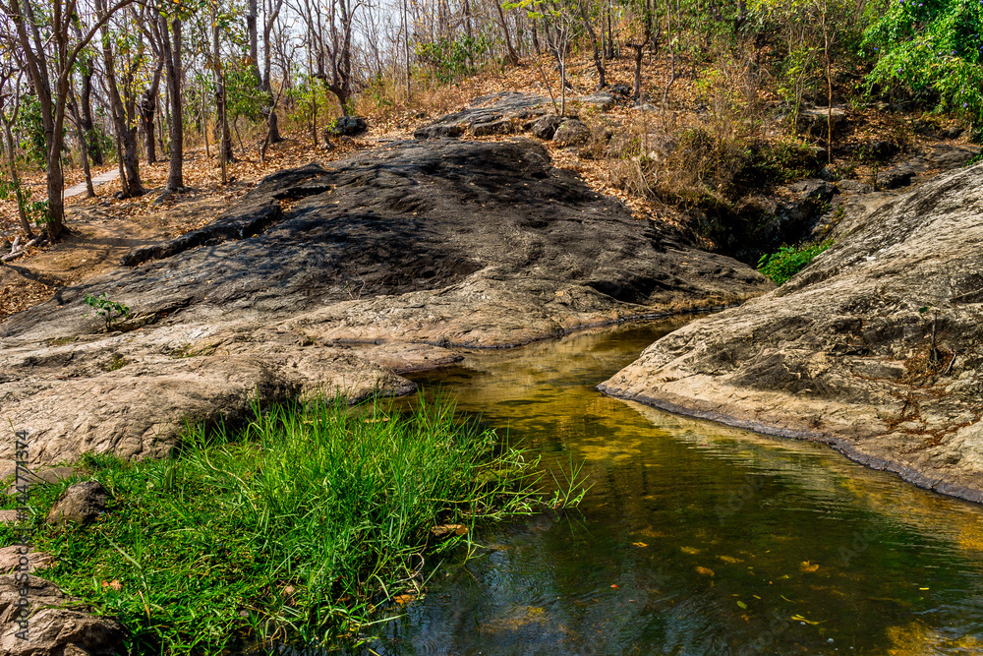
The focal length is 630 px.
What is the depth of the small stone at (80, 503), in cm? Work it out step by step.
Opposite edges: (46, 518), (107, 495)
Real span ≈ 31.5 cm
Span in the image = √((107 - 46)² + (518 - 495)²) = 65 px
Depth = focal length × real span / span in the image = 630 × 31.5 / 65 = 305.3 cm
